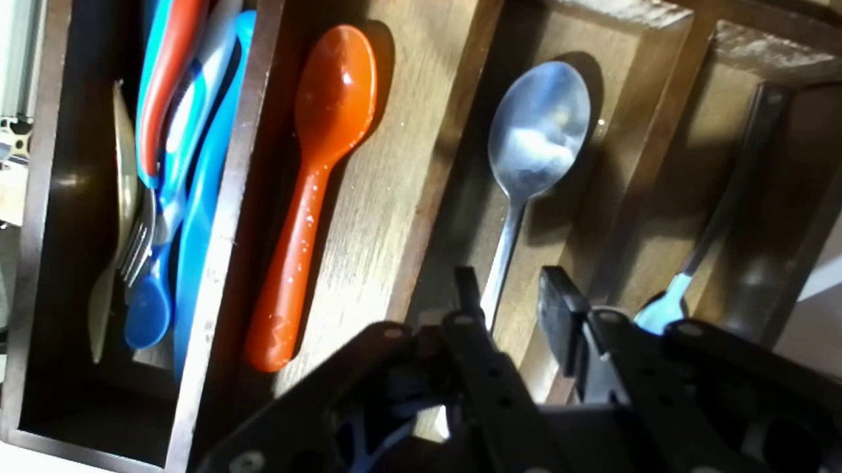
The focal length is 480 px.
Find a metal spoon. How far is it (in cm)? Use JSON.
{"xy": [539, 125], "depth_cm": 19.9}
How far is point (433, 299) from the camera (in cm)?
22.6
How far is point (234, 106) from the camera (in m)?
0.196
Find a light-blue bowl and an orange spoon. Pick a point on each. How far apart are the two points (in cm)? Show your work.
Light-blue bowl: at (666, 304), depth ≈ 22.5 cm
Orange spoon: at (335, 98), depth ≈ 20.0 cm
Offset across the image ≈ 17.3 cm
Depth offset = 22.5 - 20.0 = 2.5 cm
Straight-line distance = √(offset across the image² + depth offset²) = √(17.3² + 2.5²) = 17.5 cm
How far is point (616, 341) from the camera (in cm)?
11.4
